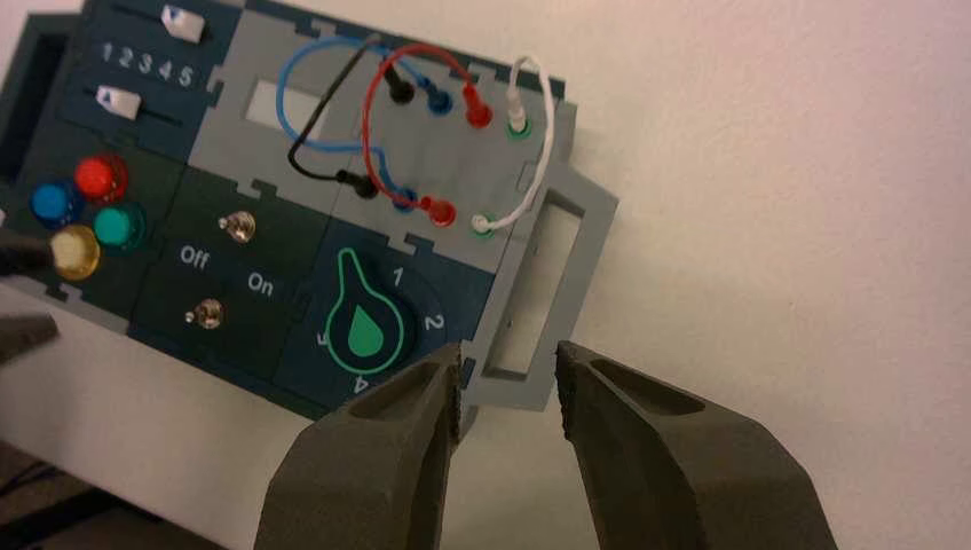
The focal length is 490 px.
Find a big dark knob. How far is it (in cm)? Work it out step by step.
Position in the image: (365, 332)
Endpoints: (328, 342), (384, 293)
Size in the image = sqrt((384 - 328)^2 + (342 - 293)^2) = 74 px
Physical size: about 3.9 cm
Distance from the camera = focal length * physical size / size in the image = 490 * 3.9 / 74 = 25.8 cm
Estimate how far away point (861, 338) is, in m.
0.31
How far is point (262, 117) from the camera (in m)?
0.29
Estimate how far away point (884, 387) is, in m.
0.31
